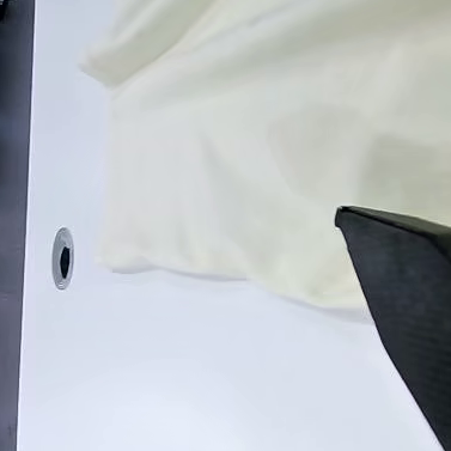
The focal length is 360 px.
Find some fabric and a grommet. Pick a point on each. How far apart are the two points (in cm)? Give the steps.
Fabric: at (302, 64), depth: about 16.1 cm
Grommet: at (62, 258), depth: about 42.8 cm
Offset across the image: about 23.2 cm
Depth offset = 42.8 - 16.1 = 26.7 cm
Total distance = sqrt(offset across the image^2 + depth offset^2) = sqrt(23.2^2 + 26.7^2) = 35.4 cm
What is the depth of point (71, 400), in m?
0.363
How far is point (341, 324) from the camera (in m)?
0.135
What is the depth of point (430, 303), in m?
0.065
